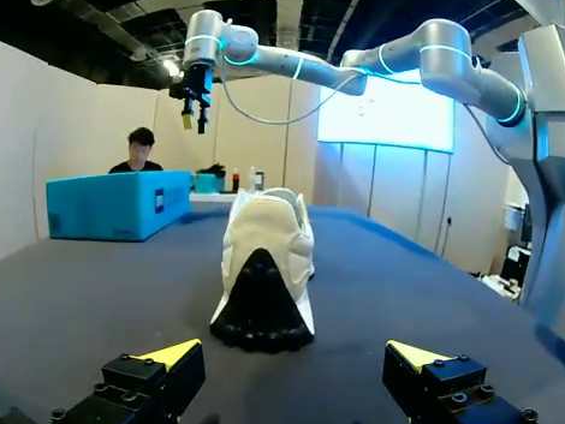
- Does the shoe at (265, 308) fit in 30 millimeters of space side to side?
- no
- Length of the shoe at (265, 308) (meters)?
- 0.124 meters
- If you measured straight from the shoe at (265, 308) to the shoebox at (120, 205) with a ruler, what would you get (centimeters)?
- 41.7 centimeters
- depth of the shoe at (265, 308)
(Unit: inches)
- 7.5 inches
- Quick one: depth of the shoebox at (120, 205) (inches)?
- 16.4 inches
